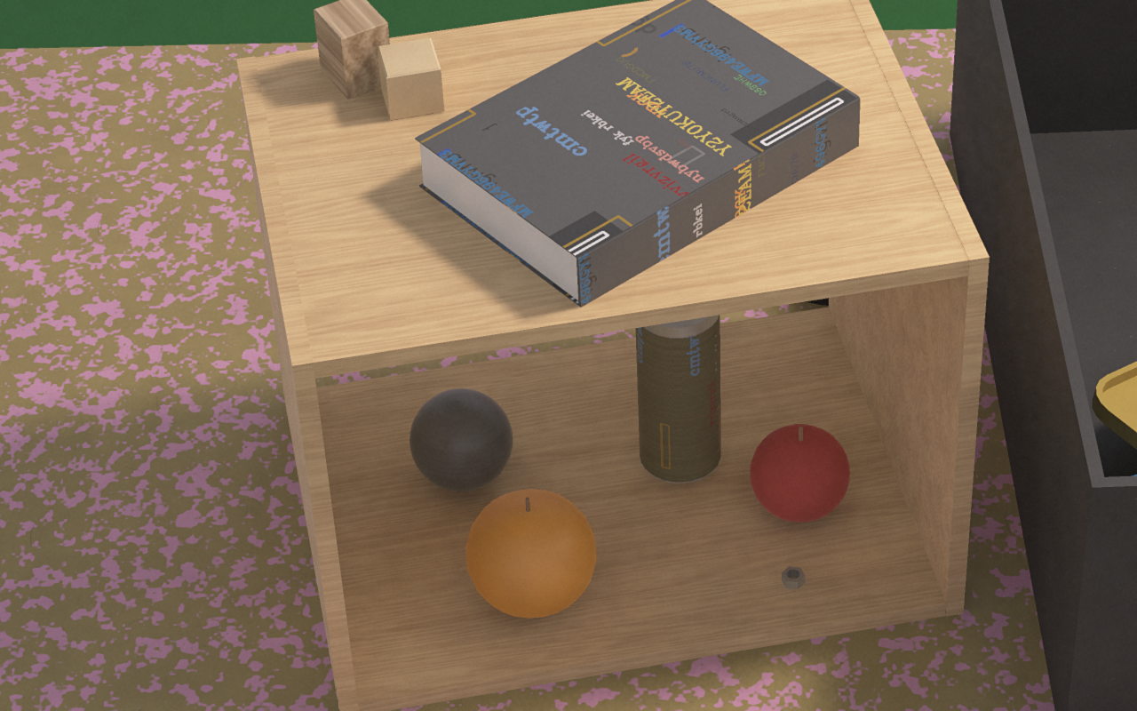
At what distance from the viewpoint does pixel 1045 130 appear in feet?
7.130

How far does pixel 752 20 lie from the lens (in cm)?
180.8

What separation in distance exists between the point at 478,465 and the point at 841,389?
0.263 metres

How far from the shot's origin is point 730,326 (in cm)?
201.5

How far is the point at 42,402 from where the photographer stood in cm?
200.3

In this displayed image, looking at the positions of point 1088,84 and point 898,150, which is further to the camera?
point 1088,84

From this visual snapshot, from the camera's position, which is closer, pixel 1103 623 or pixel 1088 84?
pixel 1103 623

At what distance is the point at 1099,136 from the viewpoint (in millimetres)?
2170

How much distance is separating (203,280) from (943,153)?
1.806ft

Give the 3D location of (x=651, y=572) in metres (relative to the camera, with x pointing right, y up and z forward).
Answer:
(0.052, -0.136, 1.844)

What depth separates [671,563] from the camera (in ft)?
6.068

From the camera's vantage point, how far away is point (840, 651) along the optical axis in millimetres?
1804

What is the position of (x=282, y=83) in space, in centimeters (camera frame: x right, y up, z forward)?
(-17.4, 16.5, 177.9)

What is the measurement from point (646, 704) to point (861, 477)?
0.752 ft

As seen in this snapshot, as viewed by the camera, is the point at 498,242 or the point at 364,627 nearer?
the point at 498,242

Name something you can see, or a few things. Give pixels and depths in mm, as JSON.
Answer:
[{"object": "block", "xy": [410, 79], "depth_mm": 1729}, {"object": "book", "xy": [637, 146], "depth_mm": 1661}]

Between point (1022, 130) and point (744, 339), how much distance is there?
274 mm

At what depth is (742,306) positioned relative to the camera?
1621mm
